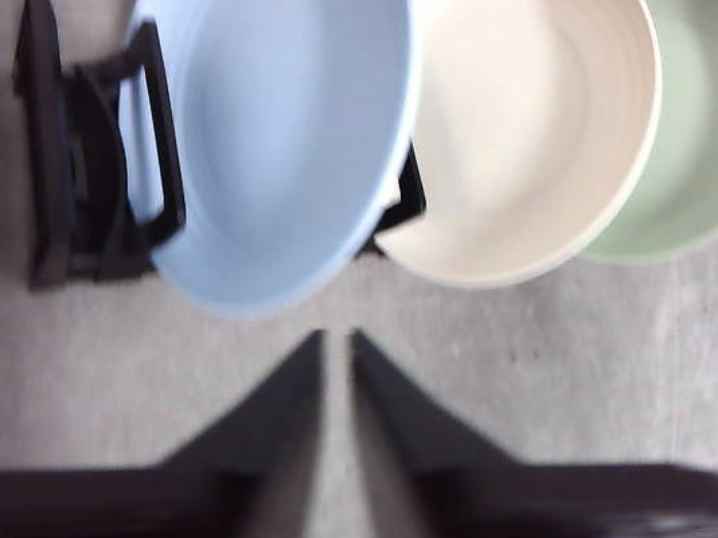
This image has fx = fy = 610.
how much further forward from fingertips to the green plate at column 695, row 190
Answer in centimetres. 27.6 cm
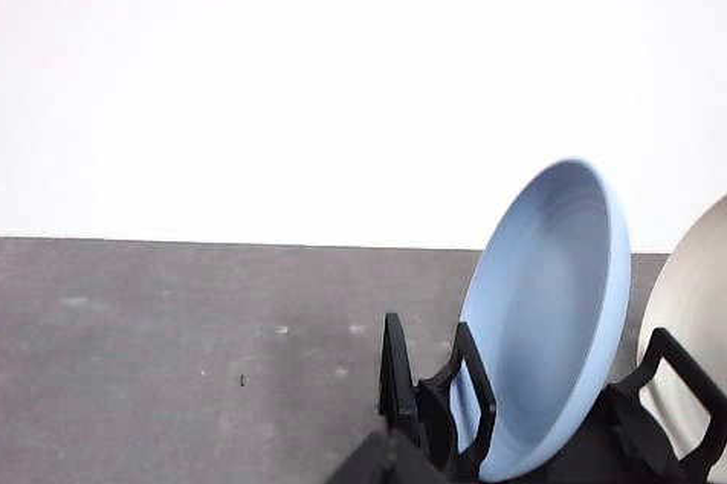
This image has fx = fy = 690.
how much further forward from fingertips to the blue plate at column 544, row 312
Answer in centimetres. 32.2 cm
